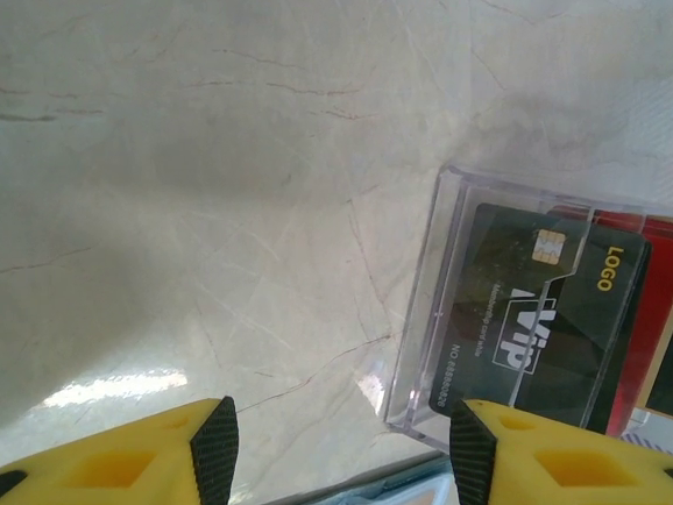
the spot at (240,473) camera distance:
5.4 inches
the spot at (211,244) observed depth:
4.3 inches
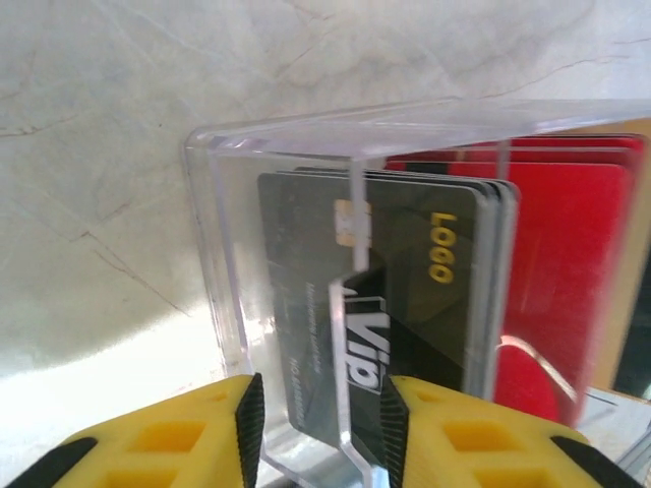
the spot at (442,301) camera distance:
3.4 inches
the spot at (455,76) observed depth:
5.4 inches
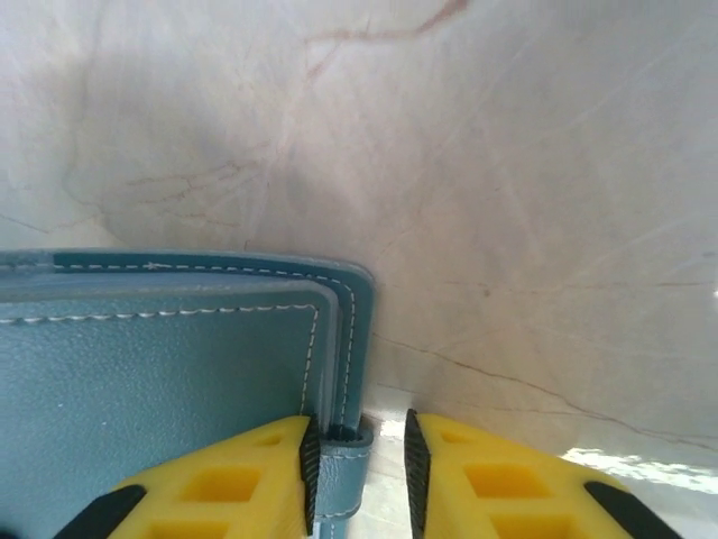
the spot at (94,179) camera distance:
3.9 inches
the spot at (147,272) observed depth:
3.2 inches
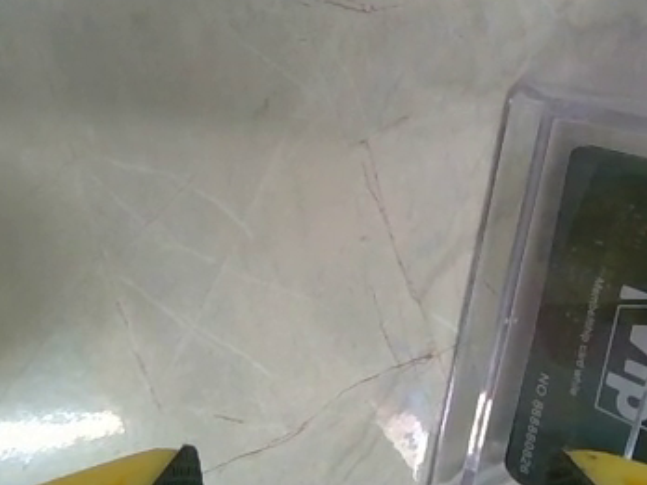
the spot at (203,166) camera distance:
4.5 inches
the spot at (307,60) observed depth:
4.8 inches
